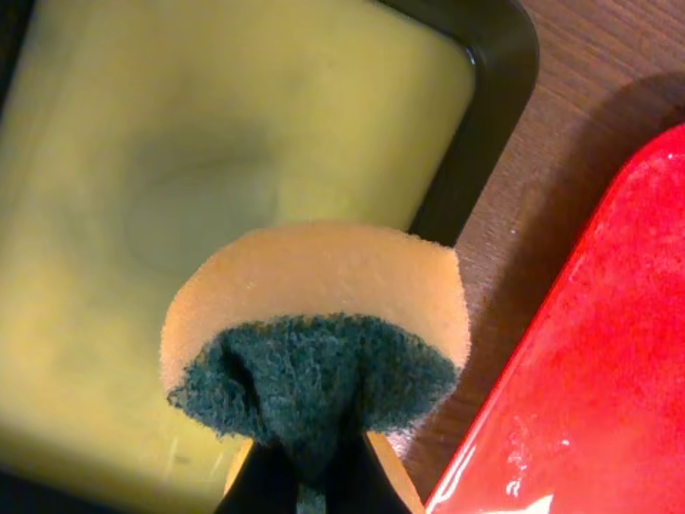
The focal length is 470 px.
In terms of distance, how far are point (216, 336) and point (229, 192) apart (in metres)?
0.13

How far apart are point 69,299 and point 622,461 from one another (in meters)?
0.28

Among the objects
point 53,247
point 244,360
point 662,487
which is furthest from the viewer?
point 662,487

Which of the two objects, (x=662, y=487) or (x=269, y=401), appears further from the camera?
(x=662, y=487)

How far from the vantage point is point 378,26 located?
0.618 feet

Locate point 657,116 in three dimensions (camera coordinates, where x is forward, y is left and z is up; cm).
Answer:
(21.2, -14.0, 6.3)

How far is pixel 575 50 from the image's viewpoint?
20.3cm

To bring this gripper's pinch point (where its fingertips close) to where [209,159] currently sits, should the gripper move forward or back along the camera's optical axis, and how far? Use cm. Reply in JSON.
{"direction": "forward", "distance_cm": 9.7}

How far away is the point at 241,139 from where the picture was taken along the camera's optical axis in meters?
0.19

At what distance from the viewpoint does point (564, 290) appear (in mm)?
221

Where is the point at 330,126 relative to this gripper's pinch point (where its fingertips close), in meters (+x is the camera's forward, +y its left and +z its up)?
(0.100, -0.001, 0.089)

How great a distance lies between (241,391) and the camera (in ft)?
0.25

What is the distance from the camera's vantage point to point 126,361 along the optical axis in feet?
0.67

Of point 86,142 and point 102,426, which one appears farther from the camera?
point 102,426

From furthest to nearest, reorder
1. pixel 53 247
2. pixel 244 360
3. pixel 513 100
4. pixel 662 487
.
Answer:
pixel 662 487 > pixel 53 247 > pixel 513 100 > pixel 244 360

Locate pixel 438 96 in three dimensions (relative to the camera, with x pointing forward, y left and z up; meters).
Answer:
(0.196, -0.040, 0.067)

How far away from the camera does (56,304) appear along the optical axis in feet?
0.64

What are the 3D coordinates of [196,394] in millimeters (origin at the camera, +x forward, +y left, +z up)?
(74, 24, -22)

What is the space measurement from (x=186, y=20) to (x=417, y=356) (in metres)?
0.17

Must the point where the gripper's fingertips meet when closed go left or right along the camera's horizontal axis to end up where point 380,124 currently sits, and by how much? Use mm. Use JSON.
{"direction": "right", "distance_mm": 22}

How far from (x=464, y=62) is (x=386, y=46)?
0.03 m

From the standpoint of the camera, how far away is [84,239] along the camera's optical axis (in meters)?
0.19

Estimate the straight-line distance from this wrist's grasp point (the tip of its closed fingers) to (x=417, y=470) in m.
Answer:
0.17

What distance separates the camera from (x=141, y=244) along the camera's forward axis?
0.641ft

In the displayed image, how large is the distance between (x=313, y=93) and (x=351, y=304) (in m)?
0.14

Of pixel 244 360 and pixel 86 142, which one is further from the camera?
pixel 86 142

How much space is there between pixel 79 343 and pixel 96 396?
0.03 meters
